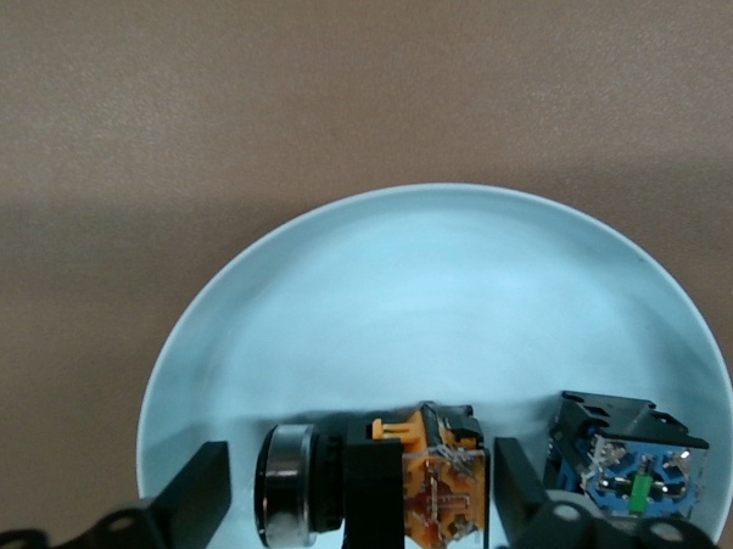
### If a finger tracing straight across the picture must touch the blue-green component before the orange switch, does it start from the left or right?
right

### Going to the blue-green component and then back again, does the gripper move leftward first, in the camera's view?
no

